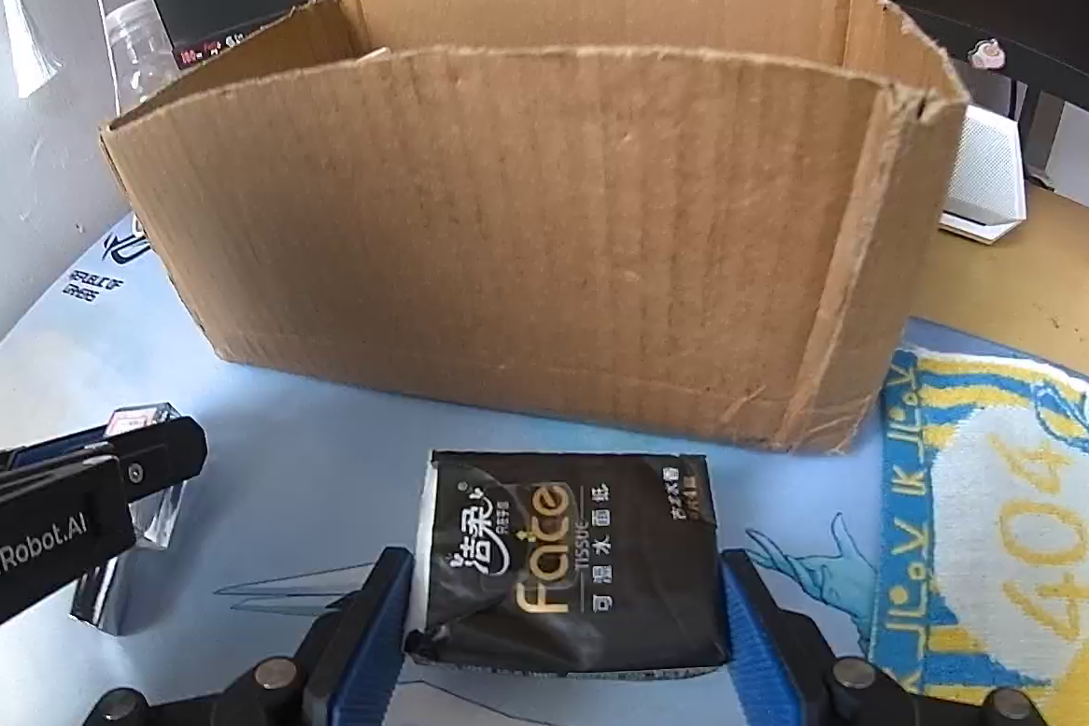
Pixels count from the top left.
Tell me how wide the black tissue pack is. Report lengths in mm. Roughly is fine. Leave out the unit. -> 60
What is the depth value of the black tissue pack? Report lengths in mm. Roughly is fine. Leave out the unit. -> 110
